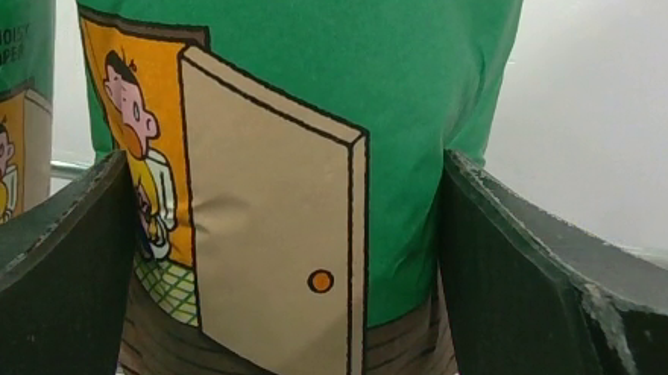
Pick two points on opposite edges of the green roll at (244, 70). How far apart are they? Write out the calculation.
True size ≈ 8.6 cm
Opposite edges: (83, 43), (494, 112)
Size in pixels = √((494 - 83)² + (112 - 43)²) = 417 px
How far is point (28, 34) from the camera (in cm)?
18.5
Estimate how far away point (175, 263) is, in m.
0.125
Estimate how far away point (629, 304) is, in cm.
6.4
